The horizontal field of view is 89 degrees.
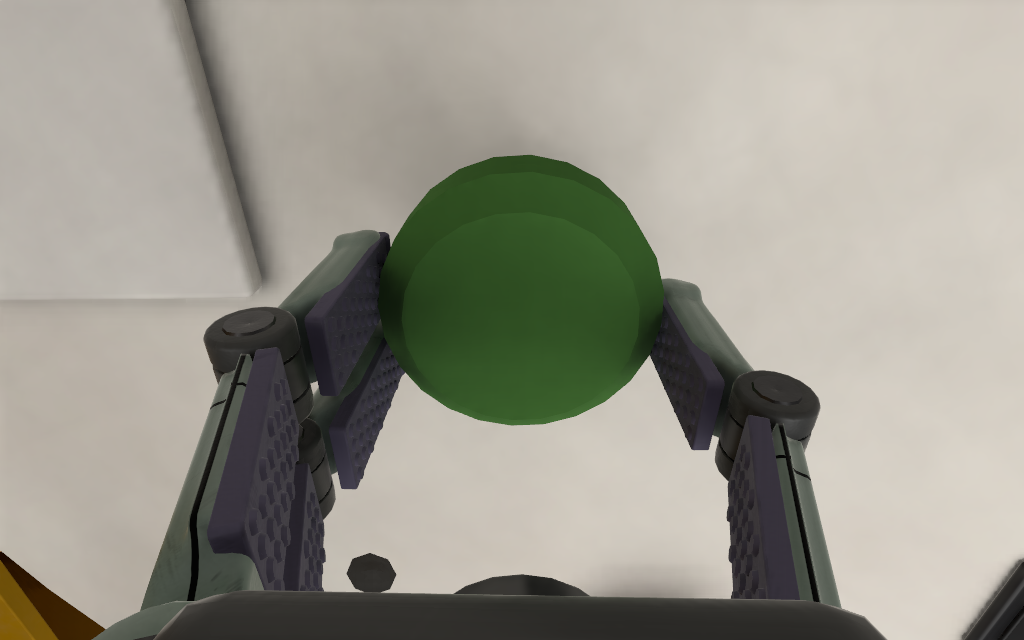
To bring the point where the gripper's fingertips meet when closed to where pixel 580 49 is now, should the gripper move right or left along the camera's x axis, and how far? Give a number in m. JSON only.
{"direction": "right", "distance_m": 0.021}

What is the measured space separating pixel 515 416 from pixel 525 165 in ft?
0.21

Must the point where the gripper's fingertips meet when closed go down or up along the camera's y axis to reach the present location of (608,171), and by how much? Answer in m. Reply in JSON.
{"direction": "up", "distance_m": 0.060}

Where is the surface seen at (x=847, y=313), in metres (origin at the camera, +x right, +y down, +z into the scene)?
(0.144, -0.003, 0.222)

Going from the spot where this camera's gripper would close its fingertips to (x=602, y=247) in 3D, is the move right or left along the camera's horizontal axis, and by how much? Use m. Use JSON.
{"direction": "right", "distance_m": 0.018}

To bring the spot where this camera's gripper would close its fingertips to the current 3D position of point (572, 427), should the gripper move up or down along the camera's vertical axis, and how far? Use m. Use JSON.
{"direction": "down", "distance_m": 0.049}

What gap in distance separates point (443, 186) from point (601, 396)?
66 millimetres

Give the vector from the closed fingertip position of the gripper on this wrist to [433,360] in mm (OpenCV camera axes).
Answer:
(-21, 6, -6)

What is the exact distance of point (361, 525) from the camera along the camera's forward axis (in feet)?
0.96

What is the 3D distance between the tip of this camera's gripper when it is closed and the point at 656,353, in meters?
0.04

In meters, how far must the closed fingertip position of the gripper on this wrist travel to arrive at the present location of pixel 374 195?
0.10

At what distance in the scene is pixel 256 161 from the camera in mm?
195

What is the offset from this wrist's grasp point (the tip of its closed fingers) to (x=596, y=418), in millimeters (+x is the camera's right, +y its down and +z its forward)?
(39, 44, 120)

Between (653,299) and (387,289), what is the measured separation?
0.06 metres

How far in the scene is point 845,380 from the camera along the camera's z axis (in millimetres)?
239

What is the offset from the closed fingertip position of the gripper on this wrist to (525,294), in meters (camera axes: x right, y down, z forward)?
(0.001, -0.010, -0.015)

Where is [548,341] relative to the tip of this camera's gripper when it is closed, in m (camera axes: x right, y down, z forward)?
(0.007, 0.001, -0.009)

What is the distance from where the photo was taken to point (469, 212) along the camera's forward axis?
11.1cm

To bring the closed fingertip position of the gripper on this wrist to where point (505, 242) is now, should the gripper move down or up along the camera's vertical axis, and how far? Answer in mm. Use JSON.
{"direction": "up", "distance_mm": 21}

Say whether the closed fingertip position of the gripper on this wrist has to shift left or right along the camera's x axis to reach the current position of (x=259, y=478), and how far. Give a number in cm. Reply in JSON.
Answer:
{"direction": "left", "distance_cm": 3.3}
